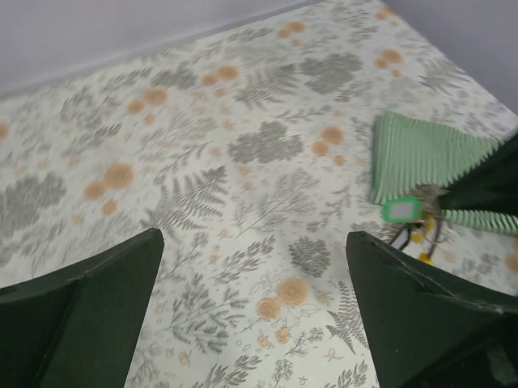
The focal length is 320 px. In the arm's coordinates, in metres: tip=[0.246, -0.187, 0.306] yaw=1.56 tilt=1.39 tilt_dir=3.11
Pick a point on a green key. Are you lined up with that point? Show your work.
Green key: pixel (401, 210)
Spot straight below the gripper: (229, 323)
Gap right in the image ≈ 0.134 m
Gap up in the image ≈ 0.064 m
Image right, in the arm's axes = (cos(yaw), sin(yaw)) = (cos(1.56), sin(1.56)) = (0.011, 1.000)
Image up, in the arm's axes = (-sin(yaw), cos(yaw)) = (-1.000, 0.011)
Move = gap right × image right + gap up × image up = 0.134 × (0.011, 1.000) + 0.064 × (-1.000, 0.011) = (-0.063, 0.135) m
Goal = tip + move = (0.246, -0.187) + (-0.063, 0.135) = (0.183, -0.052) m
Distance to move = √((-0.063)² + 0.135²) = 0.149 m
Lined up (within 0.02 m)? 0.149 ≥ 0.02, so no
